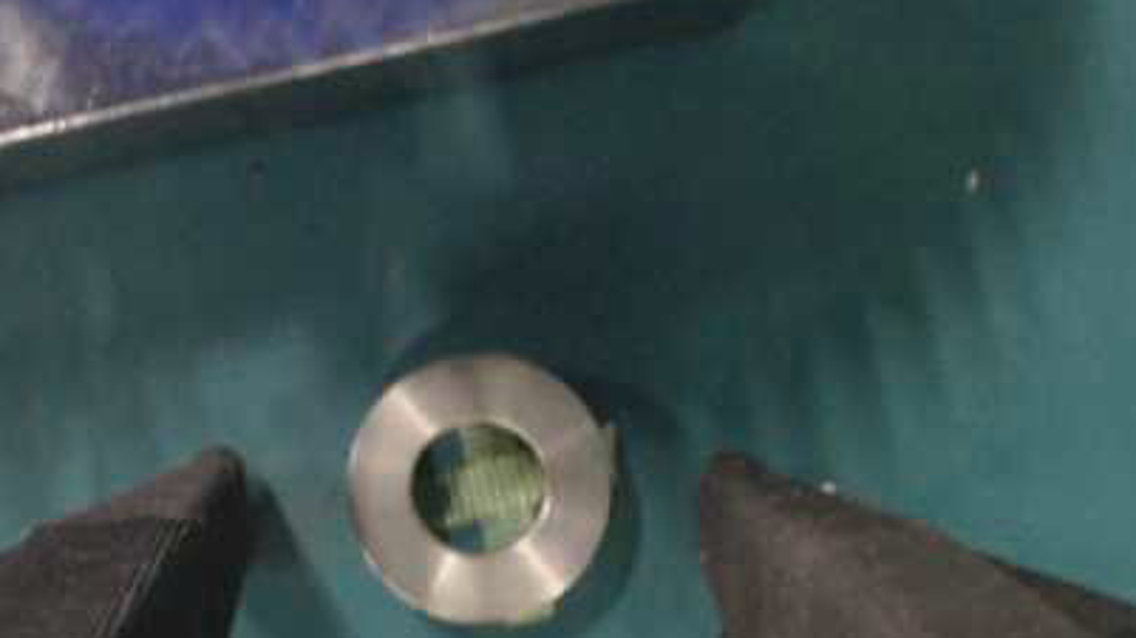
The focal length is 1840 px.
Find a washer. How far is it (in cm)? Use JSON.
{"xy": [485, 483], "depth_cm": 17.5}
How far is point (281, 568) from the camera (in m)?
0.175
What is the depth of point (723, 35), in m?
0.173
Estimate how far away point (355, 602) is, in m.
0.176
